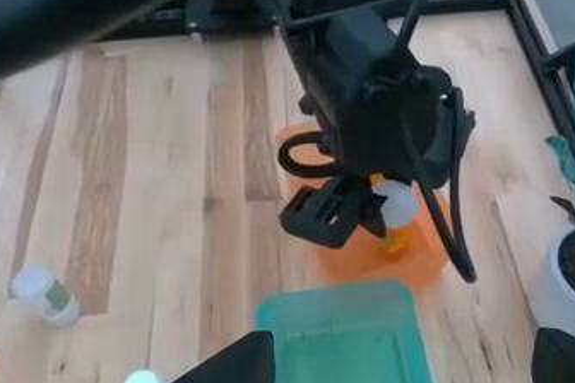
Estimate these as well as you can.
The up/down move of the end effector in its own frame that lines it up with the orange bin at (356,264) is 14 cm down.
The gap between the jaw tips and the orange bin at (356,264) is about 44 cm.
